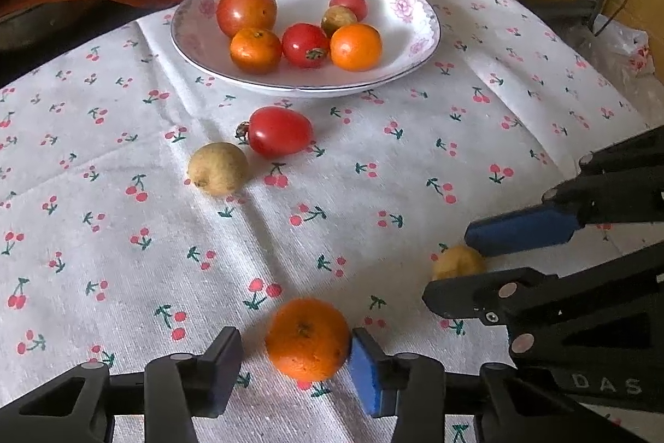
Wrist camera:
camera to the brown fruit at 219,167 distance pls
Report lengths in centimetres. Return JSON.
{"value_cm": 19}
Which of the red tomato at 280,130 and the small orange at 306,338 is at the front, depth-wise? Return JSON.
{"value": "small orange"}
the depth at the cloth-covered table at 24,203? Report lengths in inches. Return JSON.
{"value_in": 8}
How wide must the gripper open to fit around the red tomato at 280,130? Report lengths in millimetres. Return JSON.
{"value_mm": 32}
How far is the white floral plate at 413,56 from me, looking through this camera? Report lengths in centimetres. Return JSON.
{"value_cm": 24}
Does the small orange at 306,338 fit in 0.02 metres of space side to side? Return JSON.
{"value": false}
